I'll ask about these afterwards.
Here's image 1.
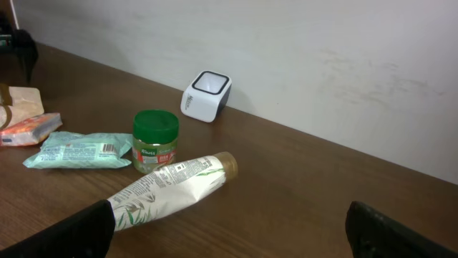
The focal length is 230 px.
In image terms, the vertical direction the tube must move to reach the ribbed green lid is up.
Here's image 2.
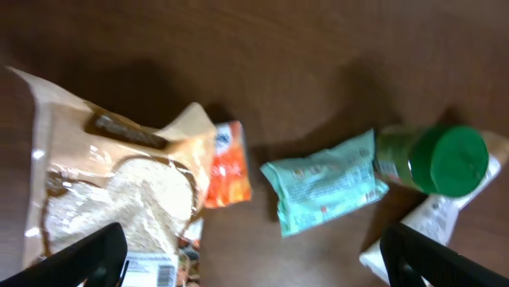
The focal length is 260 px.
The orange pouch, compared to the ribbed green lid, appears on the left side in the image.
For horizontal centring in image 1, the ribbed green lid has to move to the right.
